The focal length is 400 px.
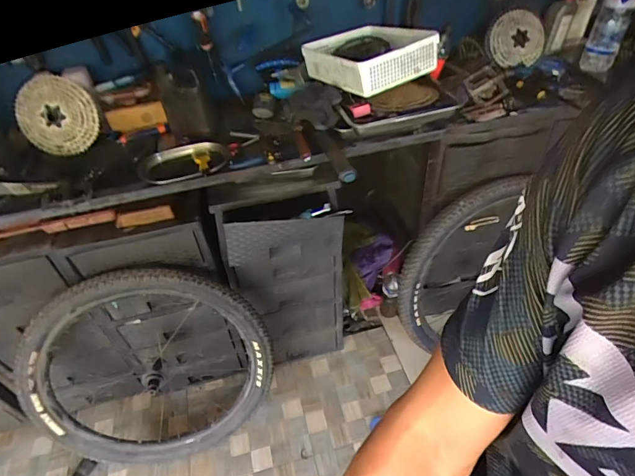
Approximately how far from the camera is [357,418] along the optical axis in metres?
1.415

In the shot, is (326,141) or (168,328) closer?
(326,141)

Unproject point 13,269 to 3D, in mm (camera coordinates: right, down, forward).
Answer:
(-755, 79, 1003)

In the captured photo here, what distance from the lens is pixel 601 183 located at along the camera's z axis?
0.207 meters

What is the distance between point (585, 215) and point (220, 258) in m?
1.042

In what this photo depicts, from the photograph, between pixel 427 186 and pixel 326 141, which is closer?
pixel 326 141

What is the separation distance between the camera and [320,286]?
1336mm

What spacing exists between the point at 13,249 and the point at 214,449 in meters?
0.834

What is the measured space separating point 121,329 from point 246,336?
14.92 inches

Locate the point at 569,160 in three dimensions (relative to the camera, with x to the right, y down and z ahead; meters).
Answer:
(0.145, -0.045, 0.233)

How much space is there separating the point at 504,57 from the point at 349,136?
593 millimetres

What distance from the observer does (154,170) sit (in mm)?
1030

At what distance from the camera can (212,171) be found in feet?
3.087

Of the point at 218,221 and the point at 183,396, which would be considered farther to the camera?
the point at 183,396

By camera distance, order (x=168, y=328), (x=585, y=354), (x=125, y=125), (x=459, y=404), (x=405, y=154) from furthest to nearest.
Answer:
(x=405, y=154)
(x=168, y=328)
(x=125, y=125)
(x=459, y=404)
(x=585, y=354)

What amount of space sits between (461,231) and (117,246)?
0.972 meters

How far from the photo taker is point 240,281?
4.131ft

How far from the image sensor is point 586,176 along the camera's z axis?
0.221 m

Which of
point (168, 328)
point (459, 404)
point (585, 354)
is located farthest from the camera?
point (168, 328)

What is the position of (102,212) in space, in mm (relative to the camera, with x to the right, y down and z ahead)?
(-539, -65, 1016)

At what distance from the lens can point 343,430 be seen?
137.9 centimetres

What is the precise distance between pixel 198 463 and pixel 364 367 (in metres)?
0.654

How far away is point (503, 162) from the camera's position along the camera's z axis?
116.3cm
